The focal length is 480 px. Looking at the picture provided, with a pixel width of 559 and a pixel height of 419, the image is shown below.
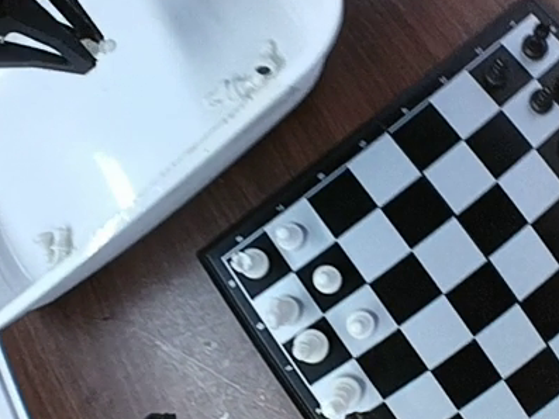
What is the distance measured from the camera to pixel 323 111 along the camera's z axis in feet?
1.010

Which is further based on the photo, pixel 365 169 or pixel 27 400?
pixel 27 400

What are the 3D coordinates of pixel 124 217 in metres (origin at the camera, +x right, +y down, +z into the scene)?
(-0.082, 0.005, 0.244)

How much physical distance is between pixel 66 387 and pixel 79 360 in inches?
1.08

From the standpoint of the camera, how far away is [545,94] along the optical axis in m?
0.249

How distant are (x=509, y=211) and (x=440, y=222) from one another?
0.042 metres

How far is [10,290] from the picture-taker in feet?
1.097

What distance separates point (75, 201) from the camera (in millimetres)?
346

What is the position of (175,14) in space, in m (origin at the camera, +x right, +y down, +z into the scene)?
(-0.080, -0.152, 0.345)

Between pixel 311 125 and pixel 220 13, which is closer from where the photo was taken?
pixel 311 125

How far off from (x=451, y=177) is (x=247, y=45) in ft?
0.549

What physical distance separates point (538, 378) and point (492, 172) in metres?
0.124

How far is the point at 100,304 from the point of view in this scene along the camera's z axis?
333 millimetres

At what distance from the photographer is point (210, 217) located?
319 millimetres

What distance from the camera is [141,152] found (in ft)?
1.100

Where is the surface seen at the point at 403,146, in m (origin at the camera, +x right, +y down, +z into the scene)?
(0.074, -0.037, 0.276)

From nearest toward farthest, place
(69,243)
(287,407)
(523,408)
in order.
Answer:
(523,408) → (287,407) → (69,243)

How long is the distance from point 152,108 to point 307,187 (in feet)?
0.442

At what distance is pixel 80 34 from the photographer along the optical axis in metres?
0.251

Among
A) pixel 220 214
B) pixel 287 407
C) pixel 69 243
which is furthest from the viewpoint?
pixel 69 243

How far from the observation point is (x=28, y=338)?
1.140ft

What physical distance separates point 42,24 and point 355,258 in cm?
21.5

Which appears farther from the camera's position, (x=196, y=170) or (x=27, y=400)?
(x=27, y=400)
